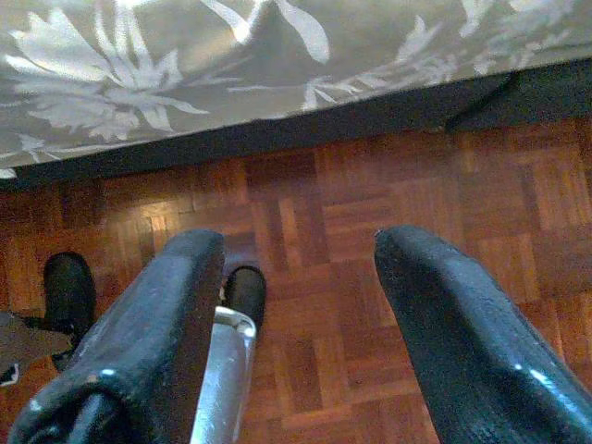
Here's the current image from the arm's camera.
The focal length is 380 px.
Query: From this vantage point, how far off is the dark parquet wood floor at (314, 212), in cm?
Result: approx. 68.9 centimeters
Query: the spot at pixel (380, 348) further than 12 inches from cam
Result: yes
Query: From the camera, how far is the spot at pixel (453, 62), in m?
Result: approx. 0.368 meters
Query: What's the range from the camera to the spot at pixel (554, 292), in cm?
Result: approx. 72.9 centimeters
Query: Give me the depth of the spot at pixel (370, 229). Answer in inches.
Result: approx. 27.5 inches
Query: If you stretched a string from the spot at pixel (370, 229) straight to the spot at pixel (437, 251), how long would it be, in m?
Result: approx. 0.632 meters
